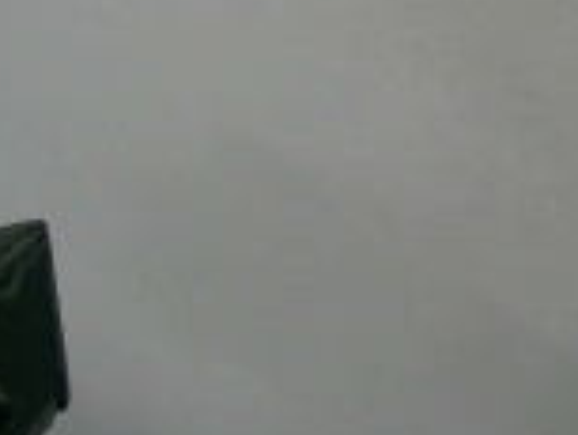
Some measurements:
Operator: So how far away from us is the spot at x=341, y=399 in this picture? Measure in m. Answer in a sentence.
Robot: As far as I can tell, the spot at x=341, y=399 is 0.142 metres from the camera.
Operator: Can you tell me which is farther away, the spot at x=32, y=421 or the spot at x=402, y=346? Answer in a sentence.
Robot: As for the spot at x=32, y=421 and the spot at x=402, y=346, the farther away is the spot at x=402, y=346.
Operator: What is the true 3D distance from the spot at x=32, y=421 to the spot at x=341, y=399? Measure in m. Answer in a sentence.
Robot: The vector from the spot at x=32, y=421 to the spot at x=341, y=399 has a length of 0.068 metres.
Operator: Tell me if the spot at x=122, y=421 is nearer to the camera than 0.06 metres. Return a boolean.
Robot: False
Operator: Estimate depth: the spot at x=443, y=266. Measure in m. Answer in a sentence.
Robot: The z-distance from the camera to the spot at x=443, y=266 is 0.145 metres.
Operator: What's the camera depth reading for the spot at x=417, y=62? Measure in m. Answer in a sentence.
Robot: The camera is separated from the spot at x=417, y=62 by 0.160 metres.
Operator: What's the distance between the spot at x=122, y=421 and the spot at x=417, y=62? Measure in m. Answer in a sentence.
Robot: In the real scene, the spot at x=122, y=421 and the spot at x=417, y=62 are separated by 0.087 metres, point to point.
